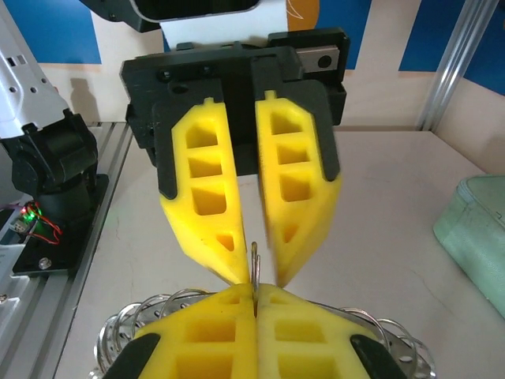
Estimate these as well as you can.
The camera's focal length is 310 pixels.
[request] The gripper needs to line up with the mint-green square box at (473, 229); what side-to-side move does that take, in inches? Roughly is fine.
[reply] 11 to the right
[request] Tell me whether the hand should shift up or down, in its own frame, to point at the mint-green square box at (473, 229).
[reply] down
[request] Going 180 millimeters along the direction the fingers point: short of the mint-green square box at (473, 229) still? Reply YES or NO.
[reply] YES
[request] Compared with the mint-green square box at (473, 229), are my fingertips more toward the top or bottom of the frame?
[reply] bottom
